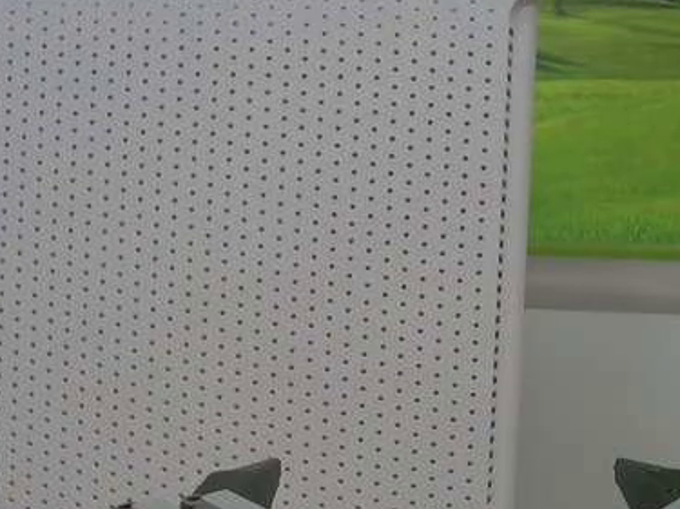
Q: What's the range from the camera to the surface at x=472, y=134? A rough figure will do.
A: 647 millimetres.
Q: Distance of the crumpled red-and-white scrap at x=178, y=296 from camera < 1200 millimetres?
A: Not in frame.
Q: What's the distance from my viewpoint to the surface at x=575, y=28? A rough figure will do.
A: 1128 millimetres.
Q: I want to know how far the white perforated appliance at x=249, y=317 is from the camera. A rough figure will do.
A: 672 millimetres.
